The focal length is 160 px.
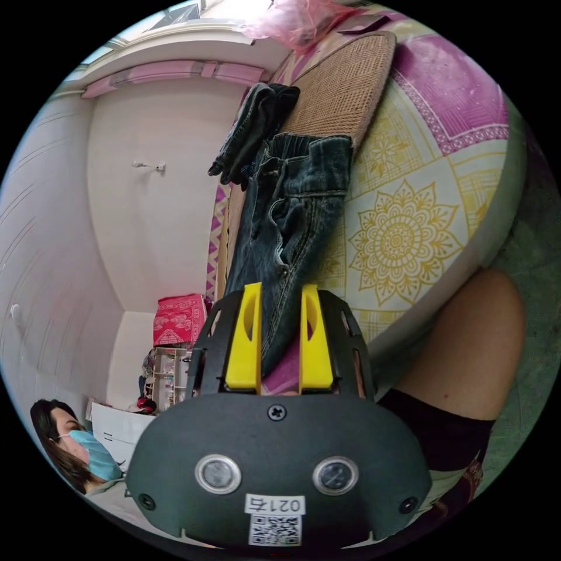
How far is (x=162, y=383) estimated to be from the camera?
81.50 inches

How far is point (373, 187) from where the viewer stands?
12.2cm

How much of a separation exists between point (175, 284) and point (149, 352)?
1.306m

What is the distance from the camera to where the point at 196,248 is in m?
2.202

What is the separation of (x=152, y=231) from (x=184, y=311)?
4.774 ft

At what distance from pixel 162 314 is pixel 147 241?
134.2 centimetres

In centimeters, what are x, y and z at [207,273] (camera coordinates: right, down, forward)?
(-126.2, -19.3, 257.2)

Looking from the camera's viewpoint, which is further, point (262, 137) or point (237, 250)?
point (237, 250)

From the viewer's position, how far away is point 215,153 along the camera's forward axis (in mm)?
1397

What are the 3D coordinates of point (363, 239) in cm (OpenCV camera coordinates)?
(7.2, -4.1, 13.8)

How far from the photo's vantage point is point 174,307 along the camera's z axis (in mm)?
2615

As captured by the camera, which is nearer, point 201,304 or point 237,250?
point 237,250

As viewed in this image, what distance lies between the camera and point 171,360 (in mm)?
2370

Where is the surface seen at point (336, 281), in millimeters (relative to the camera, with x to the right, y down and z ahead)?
(54, -4, 167)

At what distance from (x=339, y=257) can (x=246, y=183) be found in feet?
1.728

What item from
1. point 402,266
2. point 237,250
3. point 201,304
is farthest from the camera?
point 201,304

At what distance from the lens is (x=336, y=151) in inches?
4.46

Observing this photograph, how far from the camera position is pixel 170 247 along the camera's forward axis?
2.044 metres

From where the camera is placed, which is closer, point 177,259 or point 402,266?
point 402,266

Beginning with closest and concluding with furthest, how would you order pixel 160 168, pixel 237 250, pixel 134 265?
pixel 237 250
pixel 160 168
pixel 134 265

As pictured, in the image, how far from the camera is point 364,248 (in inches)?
5.41

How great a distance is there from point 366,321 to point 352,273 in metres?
0.047

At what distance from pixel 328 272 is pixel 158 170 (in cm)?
226.6
